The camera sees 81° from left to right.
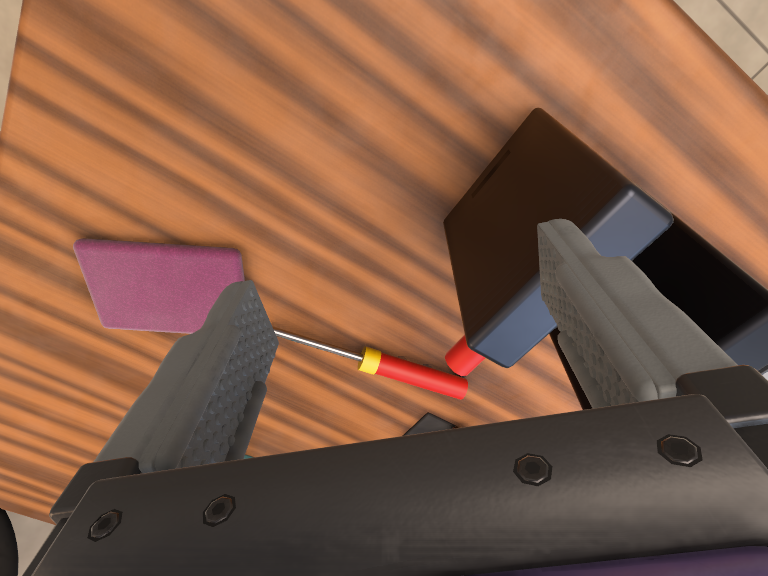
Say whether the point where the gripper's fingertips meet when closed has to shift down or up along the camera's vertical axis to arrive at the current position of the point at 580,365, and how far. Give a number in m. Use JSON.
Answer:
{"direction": "down", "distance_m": 0.020}

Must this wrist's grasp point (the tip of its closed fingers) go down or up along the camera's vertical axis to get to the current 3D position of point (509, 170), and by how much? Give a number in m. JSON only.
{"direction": "up", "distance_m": 0.099}

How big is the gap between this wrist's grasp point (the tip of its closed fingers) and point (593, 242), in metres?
0.154

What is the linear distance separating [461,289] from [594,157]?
0.129 meters

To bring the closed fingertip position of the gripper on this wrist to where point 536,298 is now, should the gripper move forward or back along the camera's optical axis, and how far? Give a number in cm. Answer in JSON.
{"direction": "forward", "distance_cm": 12.2}

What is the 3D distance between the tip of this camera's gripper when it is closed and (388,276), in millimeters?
353

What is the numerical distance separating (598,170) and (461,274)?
0.129m

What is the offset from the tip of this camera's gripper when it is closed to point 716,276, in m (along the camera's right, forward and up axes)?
(0.212, 0.139, 0.007)

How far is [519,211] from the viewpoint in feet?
1.074

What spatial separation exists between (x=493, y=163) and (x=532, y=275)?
181mm

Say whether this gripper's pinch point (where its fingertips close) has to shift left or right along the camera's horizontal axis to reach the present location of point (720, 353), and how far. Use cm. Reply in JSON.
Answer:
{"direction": "right", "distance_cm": 5.5}

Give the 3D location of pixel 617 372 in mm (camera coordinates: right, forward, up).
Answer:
(49, 94, -18)

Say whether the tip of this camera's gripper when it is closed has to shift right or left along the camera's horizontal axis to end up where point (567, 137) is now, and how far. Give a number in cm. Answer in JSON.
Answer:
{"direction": "right", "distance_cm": 12.7}

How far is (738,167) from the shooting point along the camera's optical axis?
428mm

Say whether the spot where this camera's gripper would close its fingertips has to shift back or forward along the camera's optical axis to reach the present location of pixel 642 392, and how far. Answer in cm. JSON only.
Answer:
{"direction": "back", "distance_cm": 7.5}

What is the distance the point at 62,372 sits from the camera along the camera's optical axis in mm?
603

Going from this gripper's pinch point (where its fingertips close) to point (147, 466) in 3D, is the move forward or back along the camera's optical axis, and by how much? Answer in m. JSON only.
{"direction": "back", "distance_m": 0.065}

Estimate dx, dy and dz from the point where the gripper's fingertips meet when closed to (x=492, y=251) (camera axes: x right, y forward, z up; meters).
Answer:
(0.076, 0.180, 0.027)

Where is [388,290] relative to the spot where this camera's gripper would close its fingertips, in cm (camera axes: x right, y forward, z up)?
(0.1, 36.3, -0.3)

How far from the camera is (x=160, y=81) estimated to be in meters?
0.399
